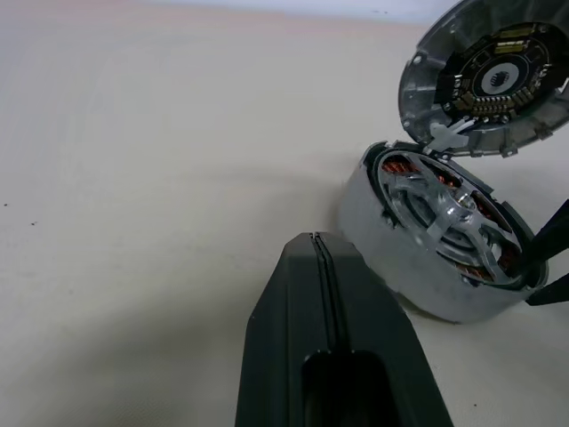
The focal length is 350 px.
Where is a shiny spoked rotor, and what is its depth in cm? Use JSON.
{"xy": [443, 209], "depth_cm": 15.8}
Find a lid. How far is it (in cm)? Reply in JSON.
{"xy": [483, 92], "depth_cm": 15.8}
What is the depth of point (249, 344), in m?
0.07
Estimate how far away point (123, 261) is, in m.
0.14
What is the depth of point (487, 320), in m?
0.15
